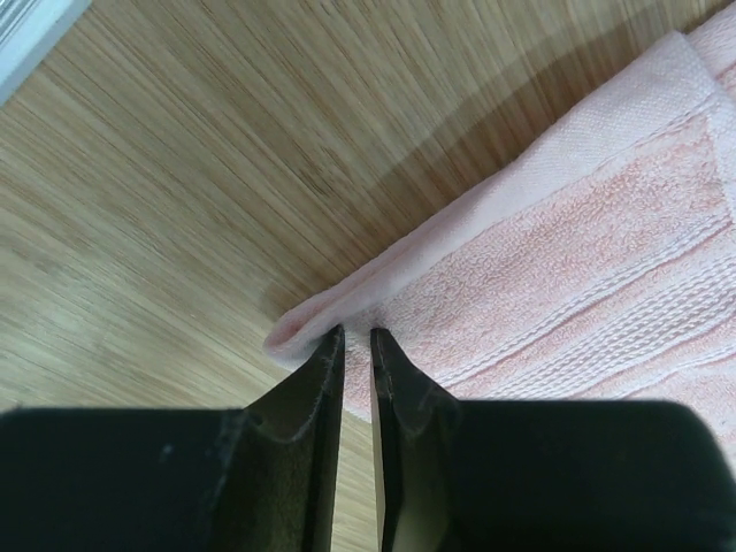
In this picture, how far from the camera is the spot at (516,424)?
Answer:
About 0.034 metres.
In this picture, how far from the camera is the spot at (61,18)?
Answer:
About 0.089 metres.
In this picture, how far from the camera is the spot at (399,22)?
Answer:
About 0.099 metres.
In this picture, how far from the camera is the spot at (546,32)?
Answer:
About 0.104 metres.
